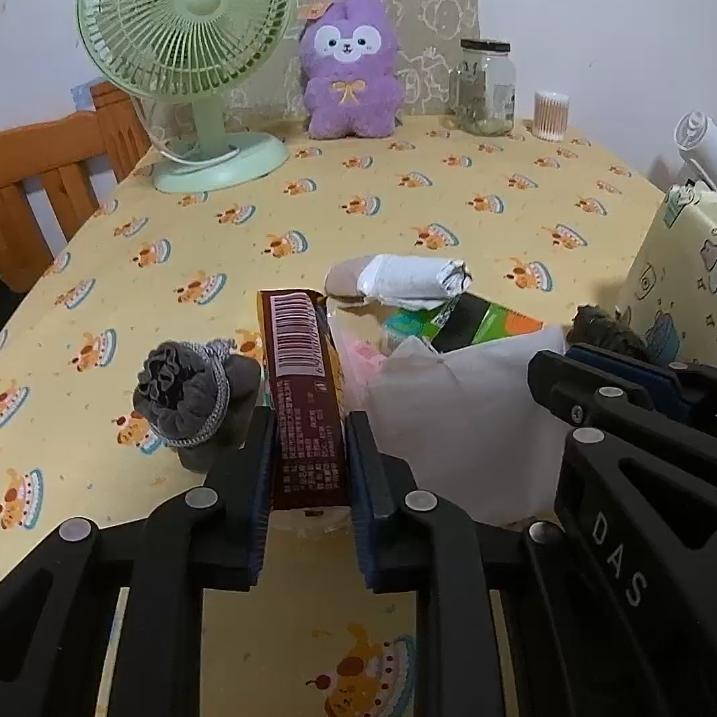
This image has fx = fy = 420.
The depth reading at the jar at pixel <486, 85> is 46 cm.
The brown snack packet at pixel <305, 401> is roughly 2 cm across.
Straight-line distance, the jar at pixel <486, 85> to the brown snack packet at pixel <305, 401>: 54 cm.
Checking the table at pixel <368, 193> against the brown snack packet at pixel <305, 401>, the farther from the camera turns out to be the table.
